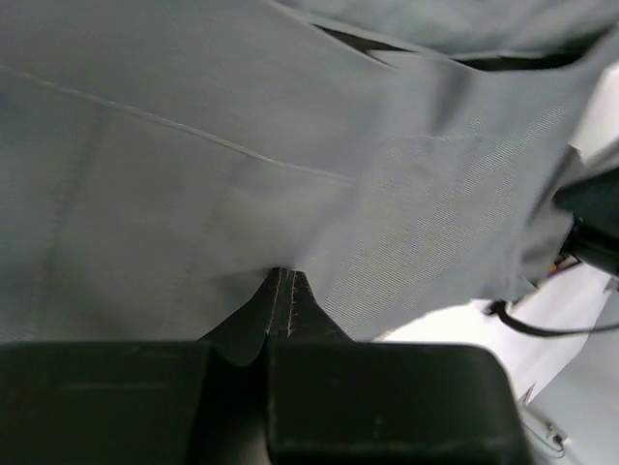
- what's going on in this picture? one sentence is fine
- a dark gripper is close to a big piece of grey fabric with stitched seams, with a white surface and a black cable off to the right.
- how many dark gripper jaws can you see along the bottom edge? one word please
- two
- Give me the depth of point (82, 63).
- 95mm
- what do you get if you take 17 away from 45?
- 28
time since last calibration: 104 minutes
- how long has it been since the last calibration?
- 104 minutes
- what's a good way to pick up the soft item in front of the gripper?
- pinch a fold and lift slowly
- How far back from the lens is point (353, 70)?
- 143mm
- From where this photo was taken, how far away is the clothing at (242, 116)?
- 126mm
